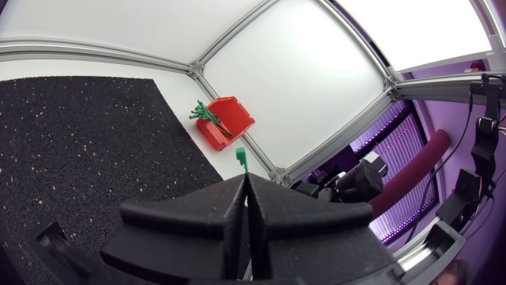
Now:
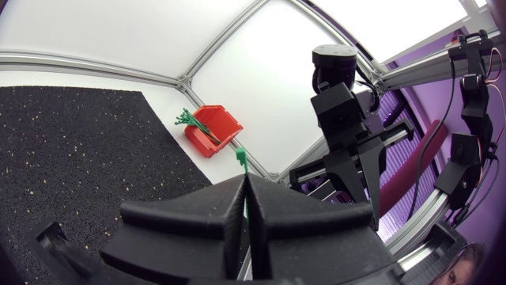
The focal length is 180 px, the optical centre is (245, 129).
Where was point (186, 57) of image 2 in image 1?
[201, 43]
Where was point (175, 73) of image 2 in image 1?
[187, 59]
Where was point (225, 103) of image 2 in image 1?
[238, 94]
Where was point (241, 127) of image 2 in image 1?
[253, 121]
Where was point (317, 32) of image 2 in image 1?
[335, 31]
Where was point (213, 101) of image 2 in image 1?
[226, 91]
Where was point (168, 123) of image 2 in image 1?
[180, 115]
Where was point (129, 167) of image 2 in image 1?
[142, 165]
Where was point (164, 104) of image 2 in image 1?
[176, 92]
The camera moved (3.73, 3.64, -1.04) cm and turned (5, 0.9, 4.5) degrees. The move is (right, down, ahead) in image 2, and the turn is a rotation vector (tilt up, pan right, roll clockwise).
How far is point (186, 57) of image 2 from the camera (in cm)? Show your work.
Same point in image 1: (201, 43)
Lens distortion: too large to triangulate
Depth ≈ 80.3 cm
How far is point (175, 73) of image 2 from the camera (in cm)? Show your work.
Same point in image 1: (187, 59)
Lens distortion: too large to triangulate
Depth ≈ 83.3 cm
